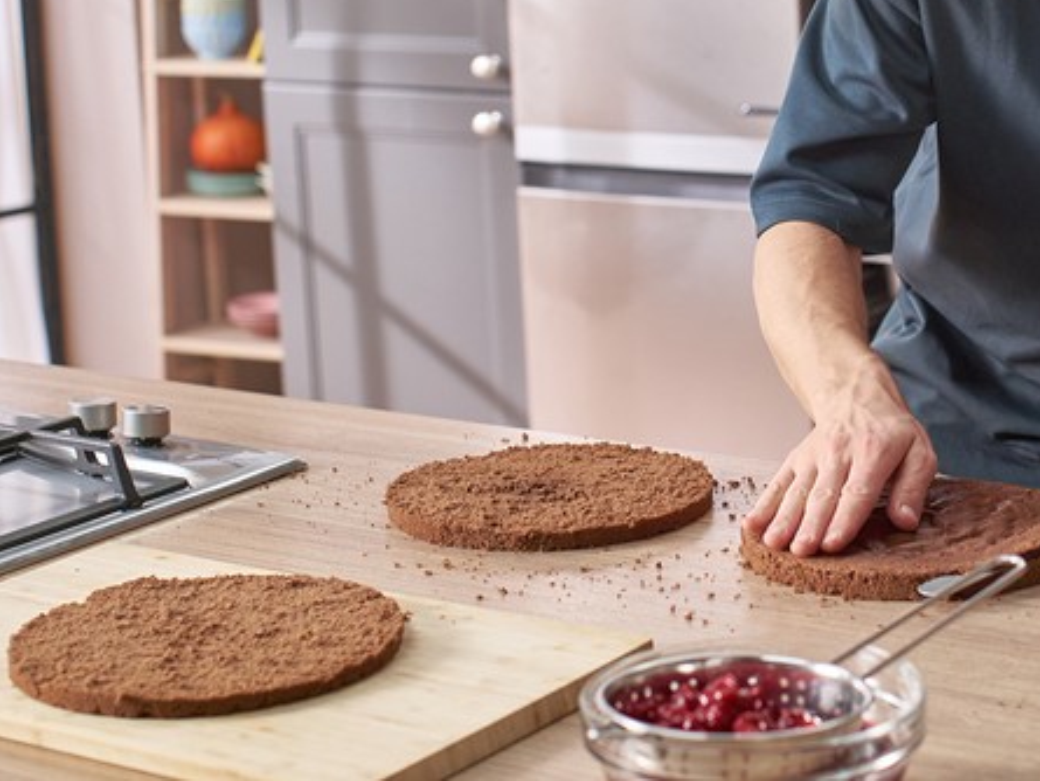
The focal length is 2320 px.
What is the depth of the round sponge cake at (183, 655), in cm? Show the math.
Edge pixels: (6, 653), (403, 640)
True size ≈ 26.2 cm
Size in the image = sqrt((403 - 6)^2 + (653 - 640)^2) = 397 px
Distance = focal length * true size / size in the image = 2320 * 26.2 / 397 = 153.1 cm
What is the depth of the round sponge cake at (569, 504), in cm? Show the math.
Edge pixels: (385, 506), (714, 490)
True size ≈ 26.4 cm
Size in the image = sqrt((714 - 385)^2 + (506 - 490)^2) = 329 px
Distance = focal length * true size / size in the image = 2320 * 26.4 / 329 = 186.2 cm
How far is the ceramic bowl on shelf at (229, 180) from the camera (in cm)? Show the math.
Edge pixels: (185, 182), (264, 184)
True size ≈ 16.2 cm
Size in the image = sqrt((264 - 185)^2 + (184 - 182)^2) = 79 px
Distance = focal length * true size / size in the image = 2320 * 16.2 / 79 = 475.7 cm
